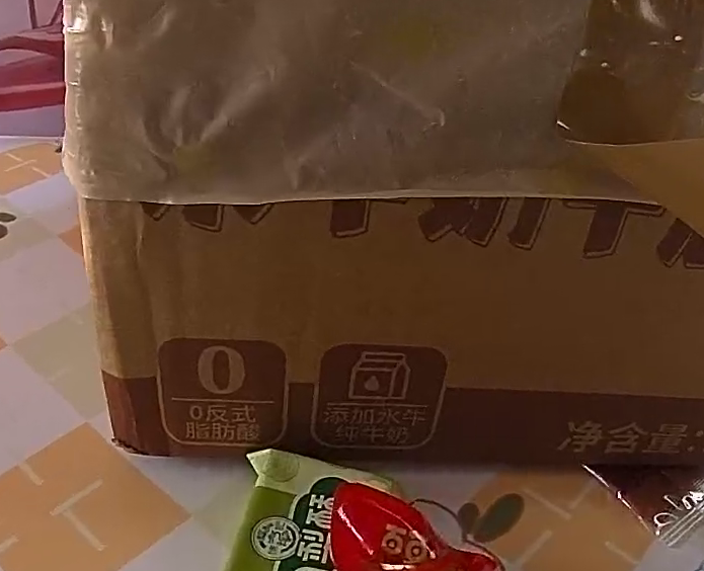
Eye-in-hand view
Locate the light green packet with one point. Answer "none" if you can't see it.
(280,560)
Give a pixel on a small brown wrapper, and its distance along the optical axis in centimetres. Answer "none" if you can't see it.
(674,499), 24.0 cm
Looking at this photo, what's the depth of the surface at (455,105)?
Maybe 16.3 cm.
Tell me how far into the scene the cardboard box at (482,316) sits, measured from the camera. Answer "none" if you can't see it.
The depth is 20.3 cm.
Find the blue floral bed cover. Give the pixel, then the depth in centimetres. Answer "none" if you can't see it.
none
